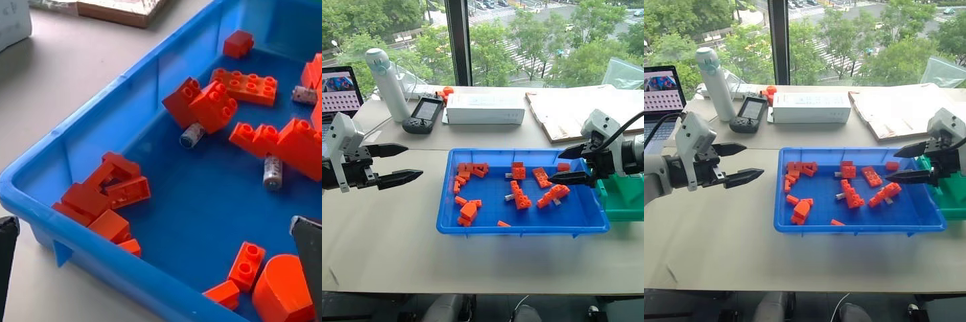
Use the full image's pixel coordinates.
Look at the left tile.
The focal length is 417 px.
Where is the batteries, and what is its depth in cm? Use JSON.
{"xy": [274, 173], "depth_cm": 29.0}
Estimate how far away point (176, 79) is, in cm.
35.1
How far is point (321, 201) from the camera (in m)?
0.290
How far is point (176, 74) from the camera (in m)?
0.347
